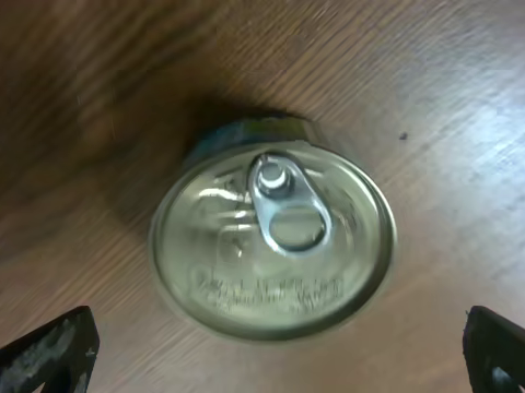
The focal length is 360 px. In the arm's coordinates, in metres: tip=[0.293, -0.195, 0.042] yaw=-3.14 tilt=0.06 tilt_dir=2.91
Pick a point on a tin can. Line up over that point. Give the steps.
Tin can: pixel (272, 241)
Spot straight below the gripper: (279, 272)
Gap right in the image ≈ -0.001 m
Gap up in the image ≈ 0.012 m
Image right, in the arm's axes = (cos(yaw), sin(yaw)) = (cos(-3.14), sin(-3.14)) = (-1.000, -0.002)
Image up, in the arm's axes = (-sin(yaw), cos(yaw)) = (0.002, -1.000)
Move = gap right * image right + gap up * image up = -0.001 * (-1.000, -0.002) + 0.012 * (0.002, -1.000) = (0.001, -0.012) m
New position = tip + move = (0.293, -0.195) + (0.001, -0.012) = (0.294, -0.207) m
Length of the move = sqrt(0.001^2 + (-0.012)^2) = 0.012 m
Lined up to begin with (within 0.02 m)? 0.012 < 0.02, so yes
